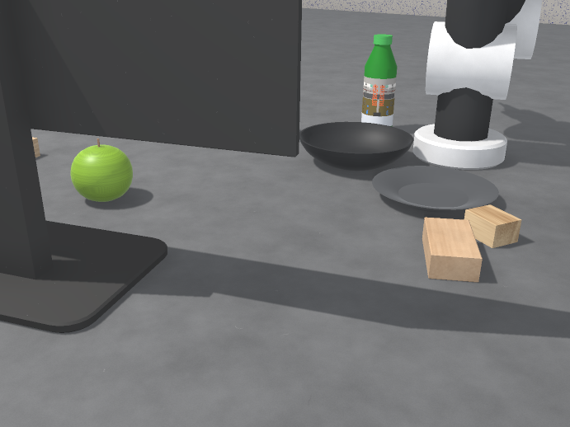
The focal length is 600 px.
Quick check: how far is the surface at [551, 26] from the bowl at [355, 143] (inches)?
82.4
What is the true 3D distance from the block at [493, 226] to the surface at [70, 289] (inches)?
16.6
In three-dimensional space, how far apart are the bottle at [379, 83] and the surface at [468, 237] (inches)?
18.0
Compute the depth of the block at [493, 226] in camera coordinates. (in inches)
24.7
